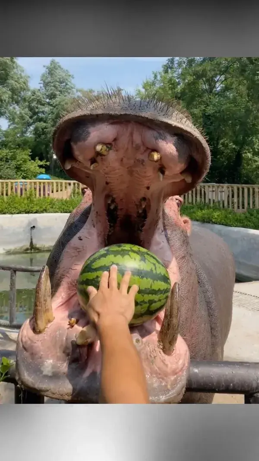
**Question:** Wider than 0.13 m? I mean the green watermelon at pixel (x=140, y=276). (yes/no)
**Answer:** yes

